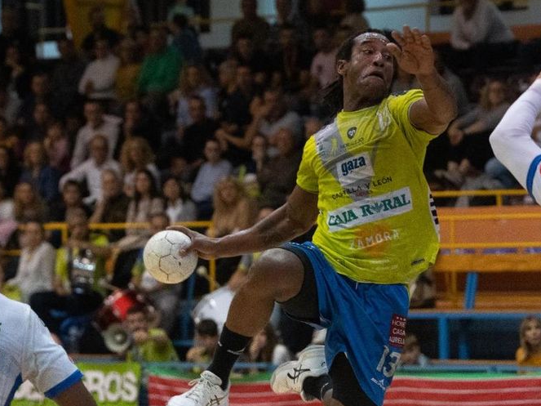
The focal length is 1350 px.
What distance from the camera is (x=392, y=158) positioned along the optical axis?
6.55m

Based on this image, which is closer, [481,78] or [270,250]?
[270,250]

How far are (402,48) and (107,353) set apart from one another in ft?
27.4

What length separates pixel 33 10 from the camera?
23586 mm

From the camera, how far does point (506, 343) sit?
1337cm

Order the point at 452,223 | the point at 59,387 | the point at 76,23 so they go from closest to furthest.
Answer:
1. the point at 59,387
2. the point at 452,223
3. the point at 76,23

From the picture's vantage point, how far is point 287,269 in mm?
6490

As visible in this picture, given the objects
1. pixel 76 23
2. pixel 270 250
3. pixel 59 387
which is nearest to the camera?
pixel 59 387

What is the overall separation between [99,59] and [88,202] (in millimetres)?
3046

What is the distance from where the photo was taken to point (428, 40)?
5618 mm

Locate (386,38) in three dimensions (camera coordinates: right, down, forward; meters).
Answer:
(0.58, -0.83, 6.79)

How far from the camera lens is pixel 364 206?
6615 millimetres

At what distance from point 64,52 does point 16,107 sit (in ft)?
3.35

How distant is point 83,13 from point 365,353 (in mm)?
14893

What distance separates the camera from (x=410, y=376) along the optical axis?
10320 millimetres

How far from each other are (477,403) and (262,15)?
12.6 m

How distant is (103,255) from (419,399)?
5167 millimetres

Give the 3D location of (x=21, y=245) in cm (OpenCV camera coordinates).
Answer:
(-280, 48, 1529)

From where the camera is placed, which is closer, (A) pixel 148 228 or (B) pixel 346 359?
(B) pixel 346 359

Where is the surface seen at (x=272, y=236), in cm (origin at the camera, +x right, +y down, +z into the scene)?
(1, 18, 707)

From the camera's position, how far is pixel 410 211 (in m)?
6.60

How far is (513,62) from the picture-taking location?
15746mm

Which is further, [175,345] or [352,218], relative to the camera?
[175,345]
